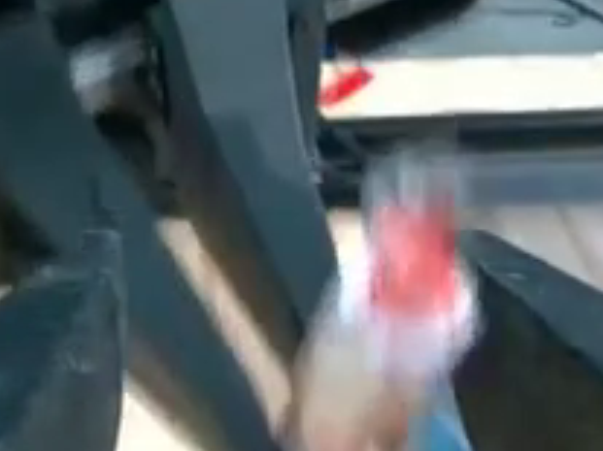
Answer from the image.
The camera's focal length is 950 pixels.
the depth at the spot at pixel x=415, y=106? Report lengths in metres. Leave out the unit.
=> 0.624
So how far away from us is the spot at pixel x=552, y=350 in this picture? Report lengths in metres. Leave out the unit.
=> 0.085
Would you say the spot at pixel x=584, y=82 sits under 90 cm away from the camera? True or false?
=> true
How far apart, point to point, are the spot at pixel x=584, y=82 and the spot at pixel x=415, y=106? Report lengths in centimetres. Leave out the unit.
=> 12.9
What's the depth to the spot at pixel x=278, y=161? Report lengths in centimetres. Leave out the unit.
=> 14.0
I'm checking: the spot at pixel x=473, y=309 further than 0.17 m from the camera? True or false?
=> false
